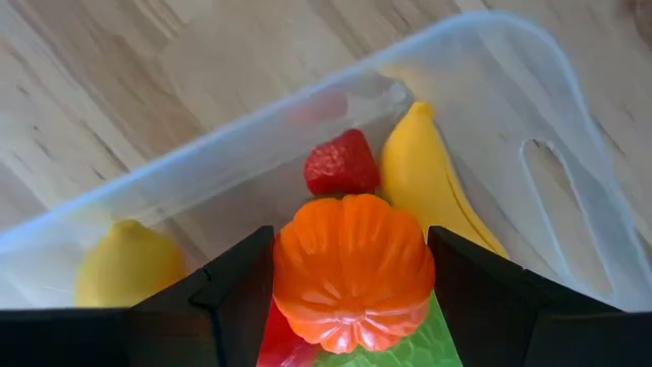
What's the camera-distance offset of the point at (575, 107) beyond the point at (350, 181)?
2.2 cm
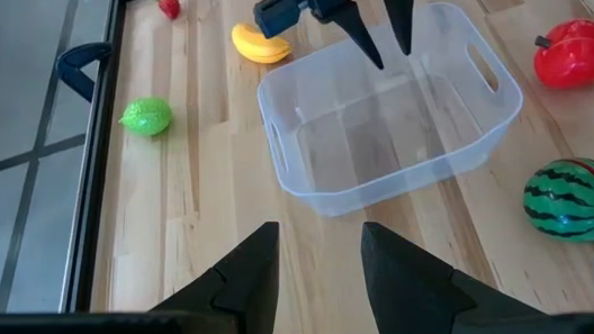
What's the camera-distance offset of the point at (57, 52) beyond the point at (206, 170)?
201.9 cm
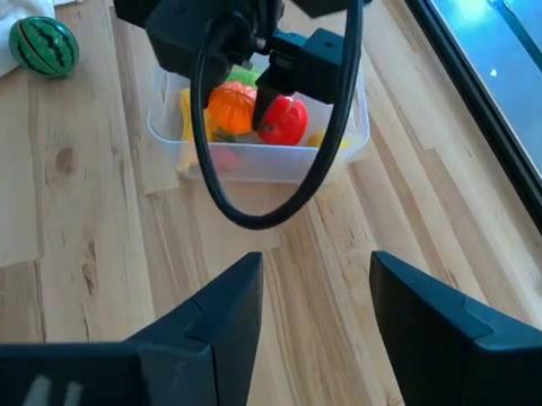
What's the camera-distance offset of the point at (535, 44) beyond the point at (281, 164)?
139.2 cm
